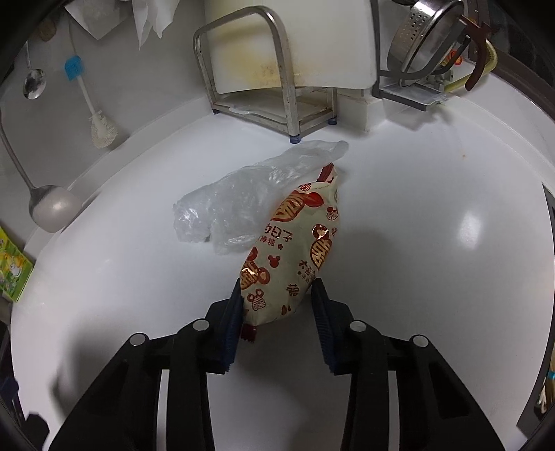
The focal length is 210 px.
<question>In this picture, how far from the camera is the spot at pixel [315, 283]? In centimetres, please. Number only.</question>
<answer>11.5</answer>
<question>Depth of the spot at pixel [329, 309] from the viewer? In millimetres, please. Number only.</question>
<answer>90</answer>
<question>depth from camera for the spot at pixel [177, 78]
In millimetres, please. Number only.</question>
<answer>261</answer>
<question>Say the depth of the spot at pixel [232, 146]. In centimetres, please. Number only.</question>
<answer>24.5</answer>
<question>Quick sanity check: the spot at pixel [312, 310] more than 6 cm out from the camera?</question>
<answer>Yes</answer>
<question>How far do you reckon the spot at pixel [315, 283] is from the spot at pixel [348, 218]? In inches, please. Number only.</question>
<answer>2.7</answer>
